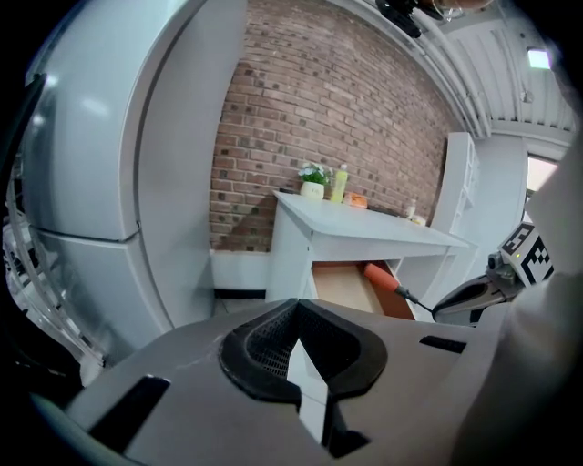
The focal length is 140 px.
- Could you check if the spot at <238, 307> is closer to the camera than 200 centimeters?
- yes
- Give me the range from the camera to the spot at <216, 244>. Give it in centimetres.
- roughly 75.4 centimeters
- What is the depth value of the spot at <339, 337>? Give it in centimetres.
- roughly 6.1 centimeters
